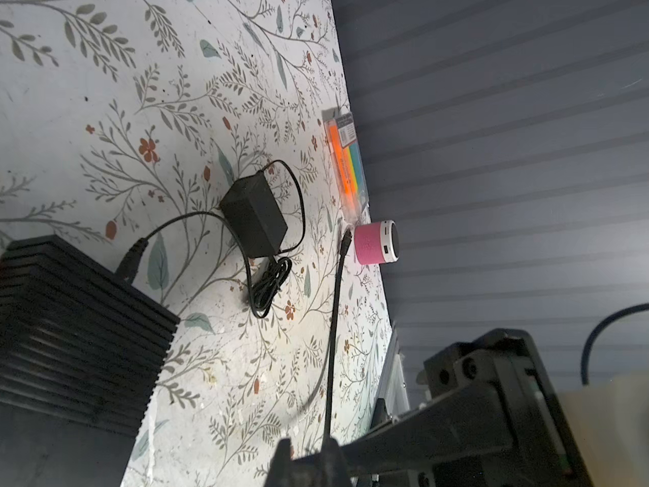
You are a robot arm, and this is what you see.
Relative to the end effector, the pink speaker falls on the right.
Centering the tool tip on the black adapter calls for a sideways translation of 3 cm left.
